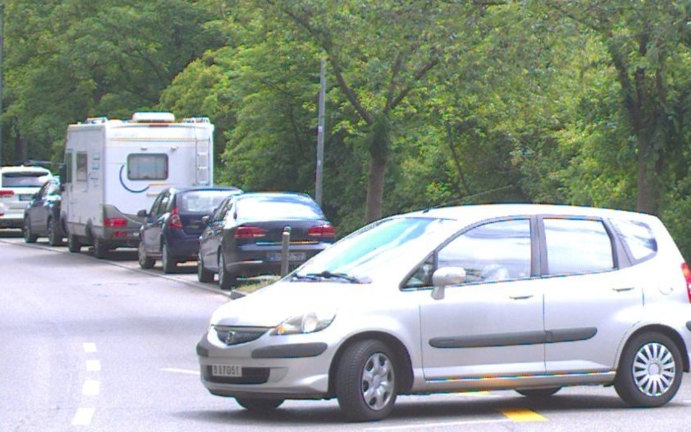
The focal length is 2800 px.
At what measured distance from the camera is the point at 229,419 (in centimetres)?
1975

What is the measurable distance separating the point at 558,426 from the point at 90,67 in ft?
201

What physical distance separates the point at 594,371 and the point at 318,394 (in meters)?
2.13

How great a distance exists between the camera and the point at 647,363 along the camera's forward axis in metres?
20.4

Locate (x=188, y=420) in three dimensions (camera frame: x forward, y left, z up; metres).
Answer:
(19.71, 1.10, -1.43)

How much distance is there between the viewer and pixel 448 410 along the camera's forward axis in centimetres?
2090

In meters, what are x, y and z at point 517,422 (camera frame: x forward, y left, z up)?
(19.53, -1.20, -1.44)

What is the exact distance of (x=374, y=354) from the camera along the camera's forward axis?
19.5m

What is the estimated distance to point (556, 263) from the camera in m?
20.5

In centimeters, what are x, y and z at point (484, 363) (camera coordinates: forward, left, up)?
(1976, -98, -104)

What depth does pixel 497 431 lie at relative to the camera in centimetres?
1877

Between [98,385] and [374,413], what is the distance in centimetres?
346

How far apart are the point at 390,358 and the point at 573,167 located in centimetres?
2455

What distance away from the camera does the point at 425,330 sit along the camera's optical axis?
64.5ft

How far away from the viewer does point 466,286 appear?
19.9m

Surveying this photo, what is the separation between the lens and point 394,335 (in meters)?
19.5
